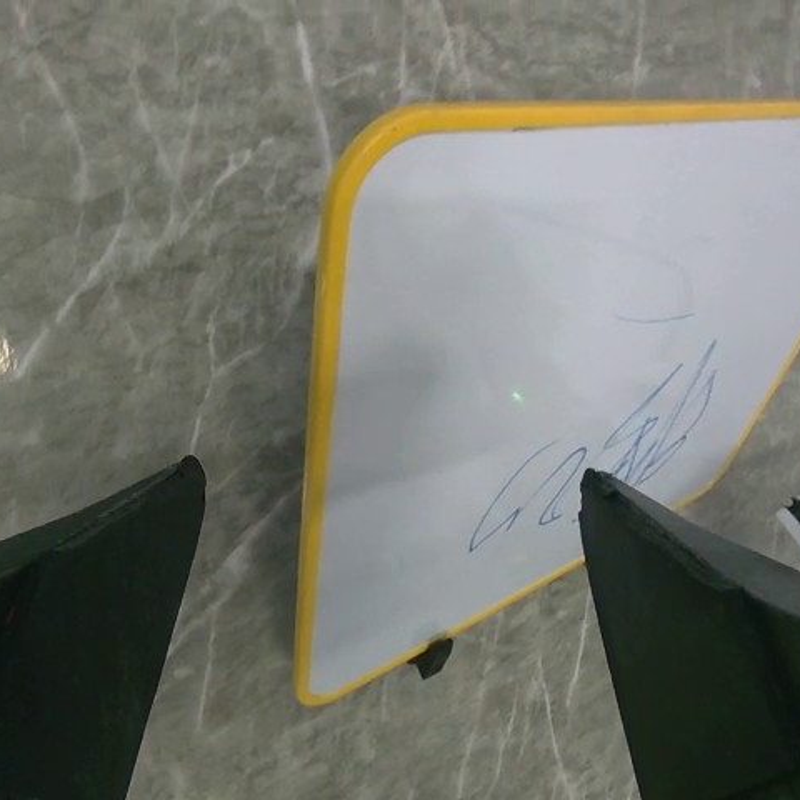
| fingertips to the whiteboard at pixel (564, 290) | 0.114 m |
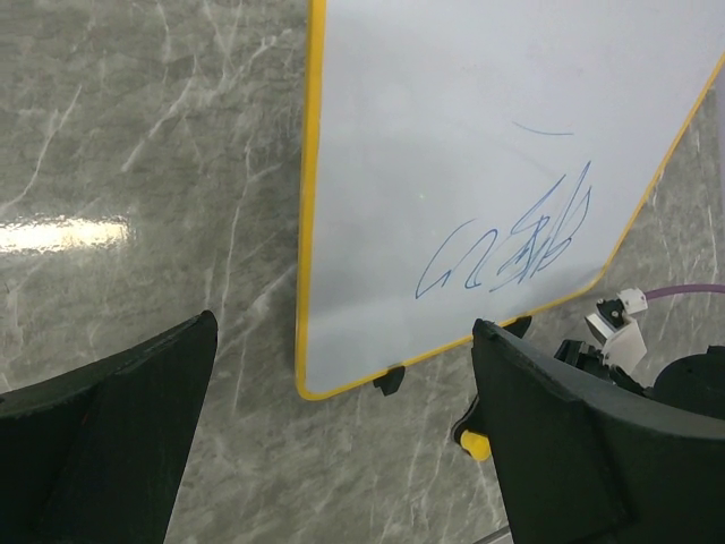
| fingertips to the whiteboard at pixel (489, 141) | 0.164 m |
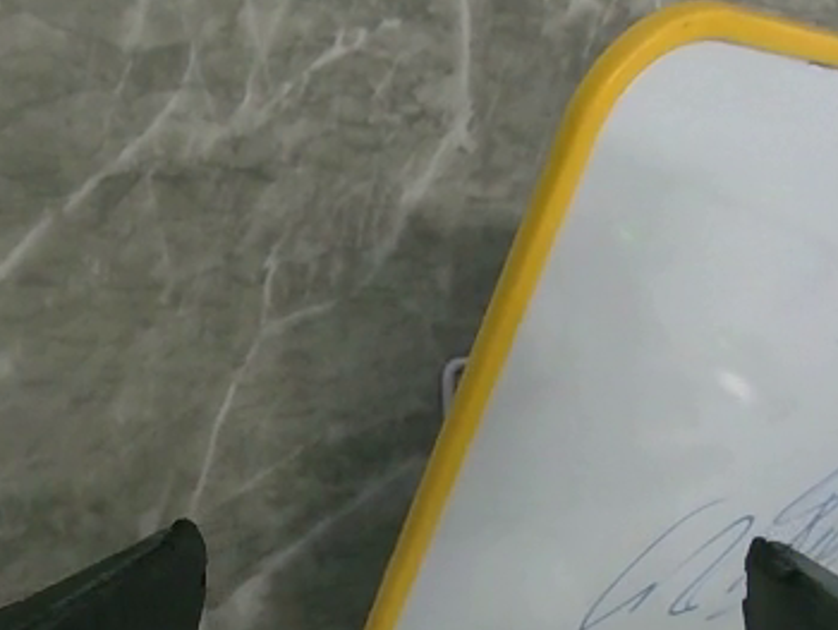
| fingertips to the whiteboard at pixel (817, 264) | 0.144 m |
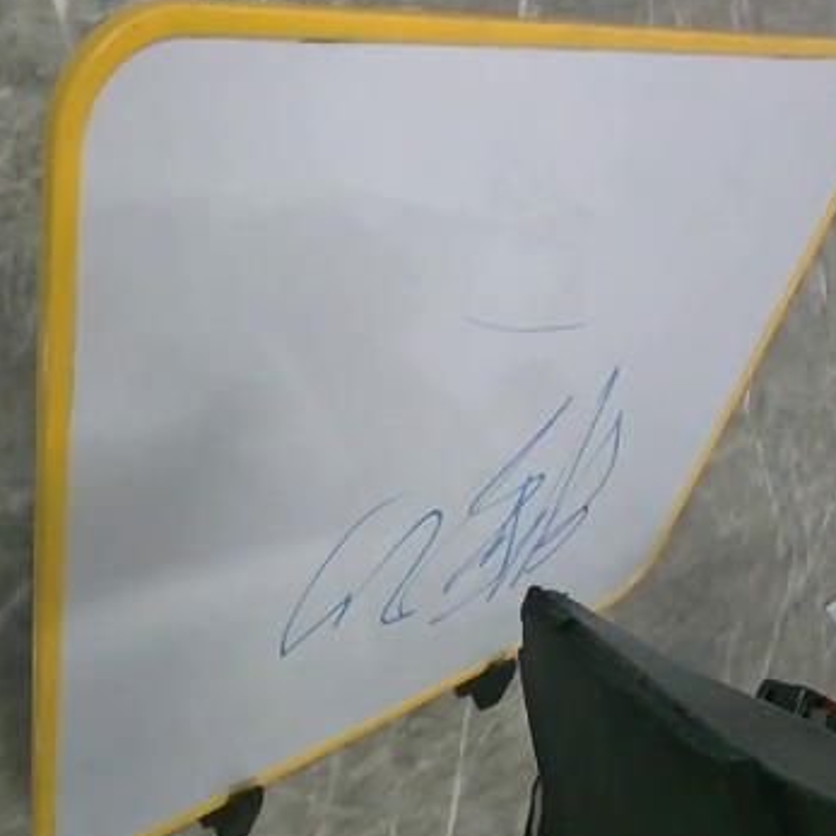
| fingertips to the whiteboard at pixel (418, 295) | 0.137 m |
